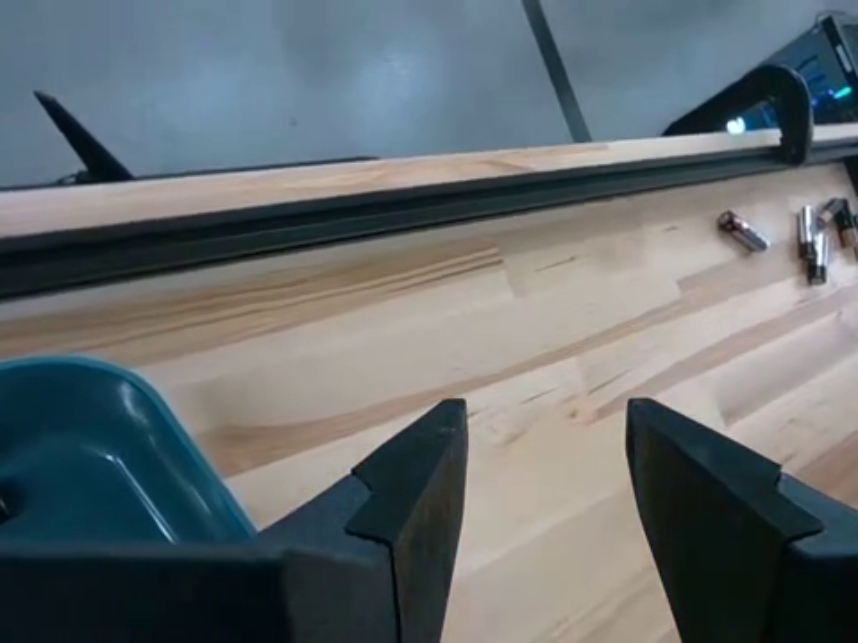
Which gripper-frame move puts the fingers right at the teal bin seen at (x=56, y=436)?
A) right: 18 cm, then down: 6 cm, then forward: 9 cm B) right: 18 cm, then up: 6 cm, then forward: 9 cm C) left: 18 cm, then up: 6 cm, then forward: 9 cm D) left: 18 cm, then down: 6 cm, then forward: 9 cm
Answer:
D
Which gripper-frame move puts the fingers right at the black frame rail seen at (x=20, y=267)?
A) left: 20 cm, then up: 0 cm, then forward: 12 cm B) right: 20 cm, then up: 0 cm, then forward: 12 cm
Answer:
A
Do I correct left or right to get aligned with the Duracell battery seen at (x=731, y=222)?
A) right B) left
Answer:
A
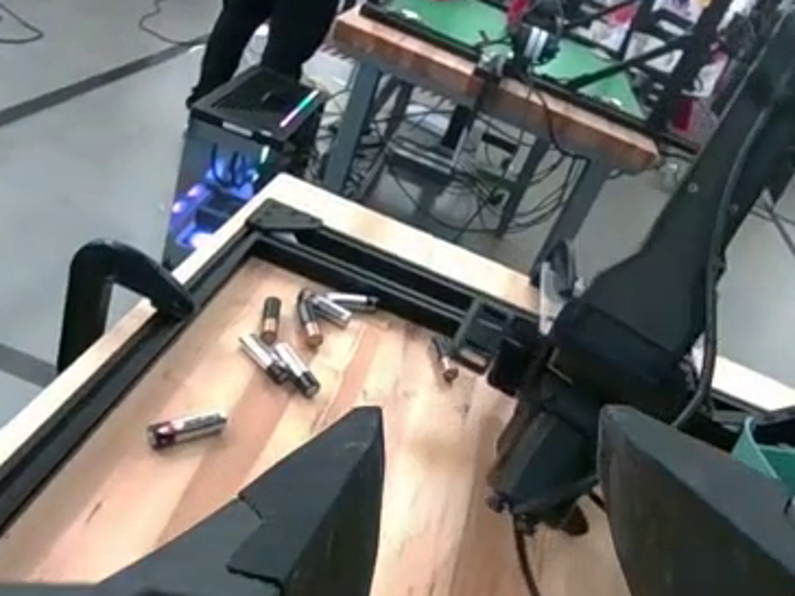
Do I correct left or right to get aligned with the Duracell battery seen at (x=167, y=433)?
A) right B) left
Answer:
B
